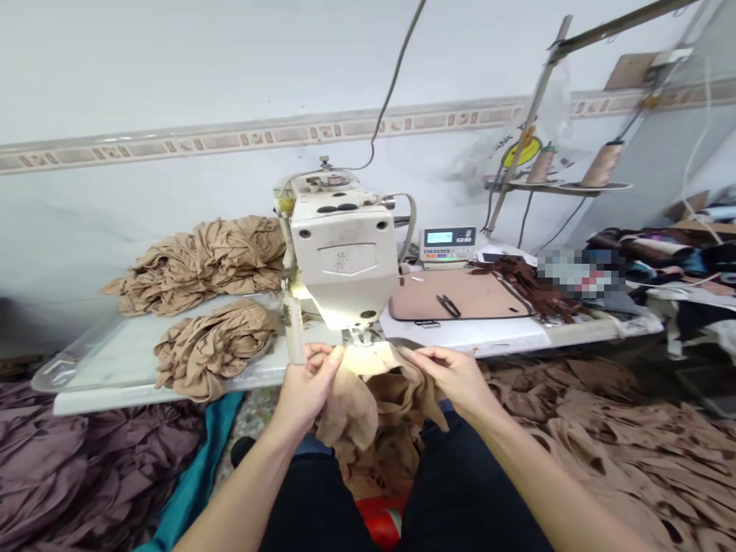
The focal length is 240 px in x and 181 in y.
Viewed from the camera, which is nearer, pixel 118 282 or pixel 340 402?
pixel 340 402

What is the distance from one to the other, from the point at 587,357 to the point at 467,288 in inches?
35.87

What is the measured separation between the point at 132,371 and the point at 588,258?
1.11 metres

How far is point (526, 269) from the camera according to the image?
70.0 cm

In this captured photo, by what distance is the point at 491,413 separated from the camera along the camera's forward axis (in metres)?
0.29

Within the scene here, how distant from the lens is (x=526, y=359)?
108.8cm

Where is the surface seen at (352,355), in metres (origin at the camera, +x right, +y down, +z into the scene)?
(-0.022, 0.147, 0.333)

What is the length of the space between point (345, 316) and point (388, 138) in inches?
30.58

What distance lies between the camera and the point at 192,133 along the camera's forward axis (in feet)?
1.95

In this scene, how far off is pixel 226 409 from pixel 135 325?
2.625ft

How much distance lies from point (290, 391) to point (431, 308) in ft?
1.27

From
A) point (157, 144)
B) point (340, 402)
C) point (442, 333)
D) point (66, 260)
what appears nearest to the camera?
point (340, 402)

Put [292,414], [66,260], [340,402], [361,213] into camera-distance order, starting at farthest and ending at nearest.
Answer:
1. [66,260]
2. [340,402]
3. [292,414]
4. [361,213]

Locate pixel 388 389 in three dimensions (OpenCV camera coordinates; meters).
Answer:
(0.035, 0.279, 0.450)

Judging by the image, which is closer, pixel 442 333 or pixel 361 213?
pixel 361 213

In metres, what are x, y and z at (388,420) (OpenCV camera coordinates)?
(0.036, 0.361, 0.460)

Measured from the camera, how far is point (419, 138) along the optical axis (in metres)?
0.75

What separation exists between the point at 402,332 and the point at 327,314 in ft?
1.06

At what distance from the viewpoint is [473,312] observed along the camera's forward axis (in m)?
0.56

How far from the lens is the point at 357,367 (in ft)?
1.04

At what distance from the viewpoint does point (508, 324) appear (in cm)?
53.9

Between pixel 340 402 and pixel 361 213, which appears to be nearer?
pixel 361 213

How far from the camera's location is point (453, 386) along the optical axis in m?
0.32
